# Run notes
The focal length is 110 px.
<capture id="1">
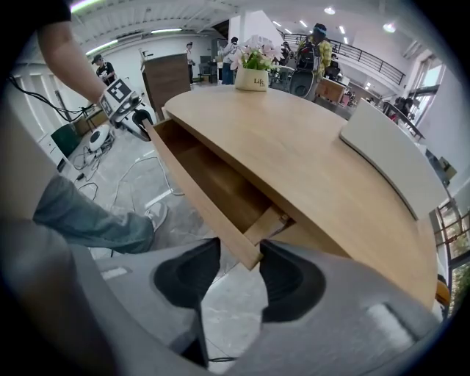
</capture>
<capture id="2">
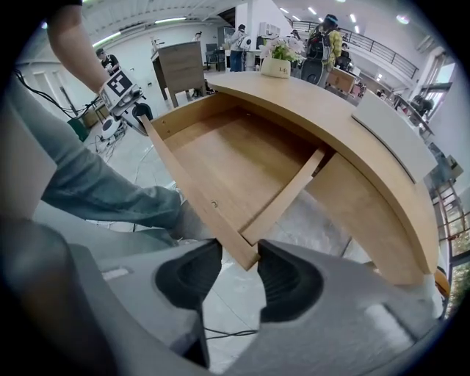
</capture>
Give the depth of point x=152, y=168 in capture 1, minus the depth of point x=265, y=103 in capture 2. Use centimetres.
53.0
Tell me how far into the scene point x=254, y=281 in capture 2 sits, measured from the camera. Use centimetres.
37.7
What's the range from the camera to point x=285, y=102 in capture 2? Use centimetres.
17.0
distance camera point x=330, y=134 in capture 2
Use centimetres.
12.4
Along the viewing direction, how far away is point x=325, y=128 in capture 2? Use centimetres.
12.9
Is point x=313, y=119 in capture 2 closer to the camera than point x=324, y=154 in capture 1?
no
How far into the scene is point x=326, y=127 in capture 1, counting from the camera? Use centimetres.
18.4
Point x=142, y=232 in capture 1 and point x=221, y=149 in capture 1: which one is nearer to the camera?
point x=221, y=149 in capture 1
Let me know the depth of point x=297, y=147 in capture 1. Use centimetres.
12.3
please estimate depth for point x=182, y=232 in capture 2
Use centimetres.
47.7
